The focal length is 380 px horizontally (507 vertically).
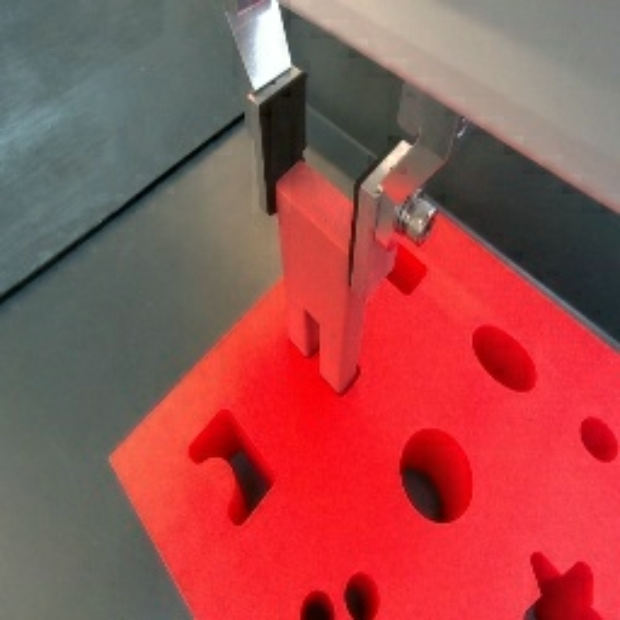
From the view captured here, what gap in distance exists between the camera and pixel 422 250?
0.247 meters

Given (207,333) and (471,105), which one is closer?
(471,105)

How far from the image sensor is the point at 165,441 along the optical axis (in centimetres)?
19.3

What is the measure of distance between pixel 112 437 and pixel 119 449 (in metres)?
0.064

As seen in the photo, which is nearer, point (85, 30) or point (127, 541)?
point (127, 541)

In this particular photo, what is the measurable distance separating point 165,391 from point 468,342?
197 mm

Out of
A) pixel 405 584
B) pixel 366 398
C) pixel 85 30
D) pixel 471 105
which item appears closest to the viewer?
pixel 471 105

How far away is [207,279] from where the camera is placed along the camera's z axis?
0.985 feet

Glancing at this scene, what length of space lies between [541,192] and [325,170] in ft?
0.581

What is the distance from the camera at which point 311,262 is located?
15.2 cm

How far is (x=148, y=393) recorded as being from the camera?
25.9cm

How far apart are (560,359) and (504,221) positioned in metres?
0.115

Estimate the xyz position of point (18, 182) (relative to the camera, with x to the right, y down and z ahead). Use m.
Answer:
(-0.225, -0.075, 0.295)

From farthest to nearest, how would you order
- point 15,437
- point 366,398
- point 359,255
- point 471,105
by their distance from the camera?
point 15,437
point 366,398
point 359,255
point 471,105

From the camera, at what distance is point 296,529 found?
0.175 metres

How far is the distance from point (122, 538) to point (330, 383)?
142mm

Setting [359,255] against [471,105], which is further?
[359,255]

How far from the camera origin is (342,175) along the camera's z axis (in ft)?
1.162

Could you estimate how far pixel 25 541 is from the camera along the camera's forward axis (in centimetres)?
22.0

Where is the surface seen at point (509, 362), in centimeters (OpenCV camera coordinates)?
(12.5, 2.4, 22.6)

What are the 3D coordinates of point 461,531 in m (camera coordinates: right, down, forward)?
(0.073, 0.077, 0.174)

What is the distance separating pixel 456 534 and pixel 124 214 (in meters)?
0.312

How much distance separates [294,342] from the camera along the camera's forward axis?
0.702 feet
